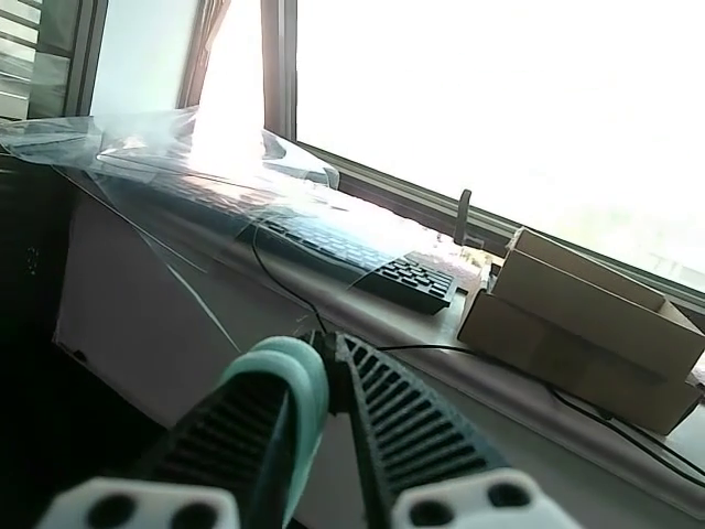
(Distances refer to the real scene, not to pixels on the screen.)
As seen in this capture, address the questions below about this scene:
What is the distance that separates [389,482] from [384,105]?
1.052 m

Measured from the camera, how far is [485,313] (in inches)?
20.23

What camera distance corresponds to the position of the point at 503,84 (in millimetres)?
945

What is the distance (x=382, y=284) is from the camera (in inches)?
23.49

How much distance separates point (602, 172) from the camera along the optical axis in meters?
0.905

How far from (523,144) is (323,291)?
0.579m

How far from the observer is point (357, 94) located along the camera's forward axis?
1088 millimetres

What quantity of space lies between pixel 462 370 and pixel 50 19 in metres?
0.670

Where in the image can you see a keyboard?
(364, 258)

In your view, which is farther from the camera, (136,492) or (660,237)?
(660,237)

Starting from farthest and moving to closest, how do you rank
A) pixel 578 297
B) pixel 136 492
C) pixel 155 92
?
pixel 155 92
pixel 578 297
pixel 136 492

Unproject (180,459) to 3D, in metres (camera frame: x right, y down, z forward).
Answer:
(-0.033, 0.034, 0.087)

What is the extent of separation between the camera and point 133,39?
73.7cm

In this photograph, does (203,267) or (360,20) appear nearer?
(203,267)

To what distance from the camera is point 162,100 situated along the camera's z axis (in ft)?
2.735

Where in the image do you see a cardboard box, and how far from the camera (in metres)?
(584, 325), 0.477 metres

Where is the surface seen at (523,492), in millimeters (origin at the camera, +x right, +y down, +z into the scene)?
(25, 36, 79)

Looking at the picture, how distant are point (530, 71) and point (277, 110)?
1.721 ft

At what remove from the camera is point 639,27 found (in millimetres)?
827
